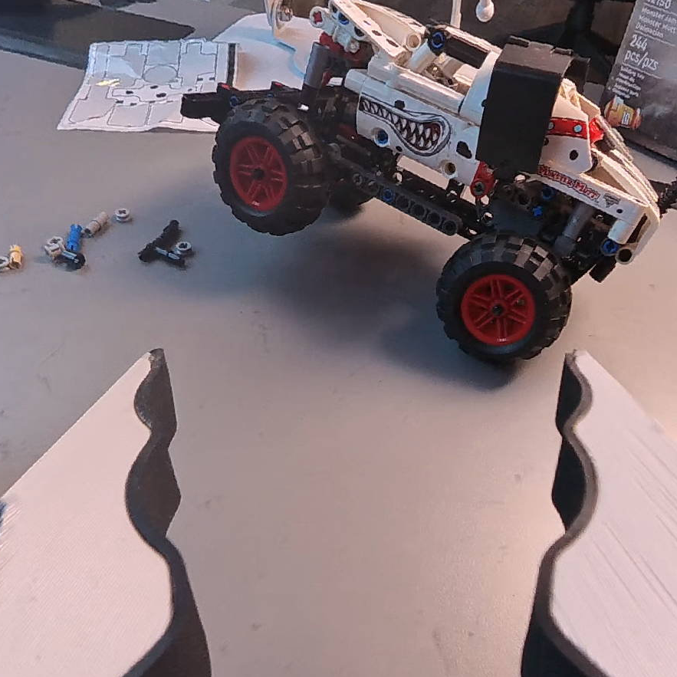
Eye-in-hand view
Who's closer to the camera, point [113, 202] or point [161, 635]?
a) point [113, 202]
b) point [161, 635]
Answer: b) point [161, 635]
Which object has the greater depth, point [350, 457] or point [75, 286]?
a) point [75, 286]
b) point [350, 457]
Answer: a) point [75, 286]
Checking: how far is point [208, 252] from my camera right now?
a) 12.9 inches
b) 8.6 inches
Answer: a) 12.9 inches
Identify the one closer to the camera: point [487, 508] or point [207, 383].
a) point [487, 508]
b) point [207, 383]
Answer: a) point [487, 508]
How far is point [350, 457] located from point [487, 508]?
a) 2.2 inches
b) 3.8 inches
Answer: a) 2.2 inches
